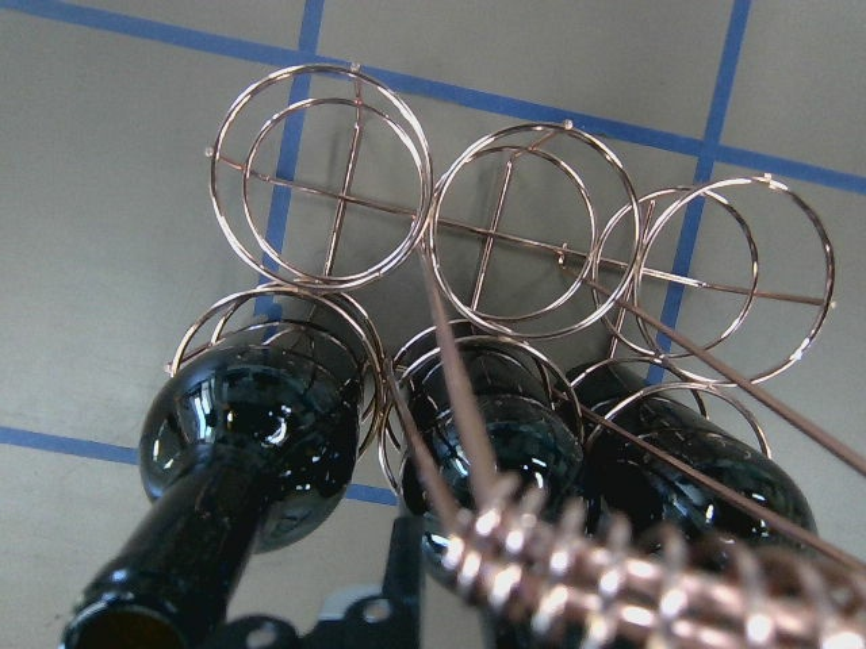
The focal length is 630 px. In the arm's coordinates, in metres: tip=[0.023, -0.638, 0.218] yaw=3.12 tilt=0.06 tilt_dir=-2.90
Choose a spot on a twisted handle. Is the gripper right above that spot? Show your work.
Twisted handle: at (609, 575)
Spot straight below the gripper: (482, 550)
Gap right in the image ≈ 0.024 m
Gap up in the image ≈ 0.007 m, after correcting for the viewing angle (in raw pixels, the point is below the landing spot)
Image right, in the arm's axes = (cos(yaw), sin(yaw)) = (cos(3.12), sin(3.12)) = (-1.000, 0.022)
Image up, in the arm's axes = (-sin(yaw), cos(yaw)) = (-0.022, -1.000)
Move = gap right × image right + gap up × image up = 0.024 × (-1.000, 0.022) + 0.007 × (-0.022, -1.000) = (-0.024, -0.006) m
Target = tip + move = (0.023, -0.638) + (-0.024, -0.006) = (-0.001, -0.644) m
Distance to move = √((-0.024)² + (-0.006)²) = 0.025 m
Lined up (within 0.02 m)? 0.025 ≥ 0.02, so no
